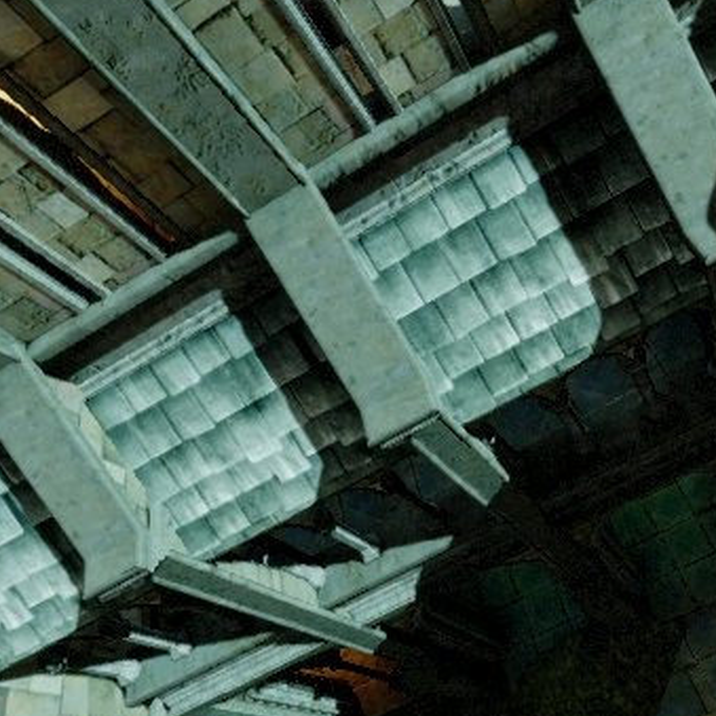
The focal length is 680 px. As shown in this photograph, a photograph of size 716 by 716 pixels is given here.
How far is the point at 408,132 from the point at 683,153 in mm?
2281

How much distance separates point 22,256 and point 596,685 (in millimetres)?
11725

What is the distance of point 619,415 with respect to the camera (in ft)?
27.0

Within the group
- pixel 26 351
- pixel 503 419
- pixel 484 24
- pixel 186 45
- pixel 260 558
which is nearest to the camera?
pixel 186 45

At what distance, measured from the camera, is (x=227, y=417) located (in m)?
7.18

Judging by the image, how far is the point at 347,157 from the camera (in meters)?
5.83

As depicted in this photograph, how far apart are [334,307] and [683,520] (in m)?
10.3

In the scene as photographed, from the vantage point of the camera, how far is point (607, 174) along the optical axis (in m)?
5.84

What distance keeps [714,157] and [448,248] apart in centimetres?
243

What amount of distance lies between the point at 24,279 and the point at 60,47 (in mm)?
2208

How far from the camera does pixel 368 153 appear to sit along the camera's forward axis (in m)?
5.80

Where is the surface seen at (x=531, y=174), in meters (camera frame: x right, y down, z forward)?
(1.61, -1.69, 5.99)

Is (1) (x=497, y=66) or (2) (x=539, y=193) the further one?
(2) (x=539, y=193)

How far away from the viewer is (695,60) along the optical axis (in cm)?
496

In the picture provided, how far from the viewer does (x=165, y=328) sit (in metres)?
7.11

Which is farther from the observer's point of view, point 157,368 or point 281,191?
point 157,368

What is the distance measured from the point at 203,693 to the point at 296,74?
361 inches

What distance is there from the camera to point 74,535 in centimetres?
710

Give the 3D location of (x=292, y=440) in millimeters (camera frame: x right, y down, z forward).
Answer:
(-610, 831, 7105)

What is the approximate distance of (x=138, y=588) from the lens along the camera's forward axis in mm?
7896

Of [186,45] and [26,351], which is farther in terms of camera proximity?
[26,351]

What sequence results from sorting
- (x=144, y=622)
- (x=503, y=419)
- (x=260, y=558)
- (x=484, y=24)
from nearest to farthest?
(x=484, y=24), (x=260, y=558), (x=503, y=419), (x=144, y=622)

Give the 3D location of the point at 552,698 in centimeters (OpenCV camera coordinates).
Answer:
(376, 646, 1260)
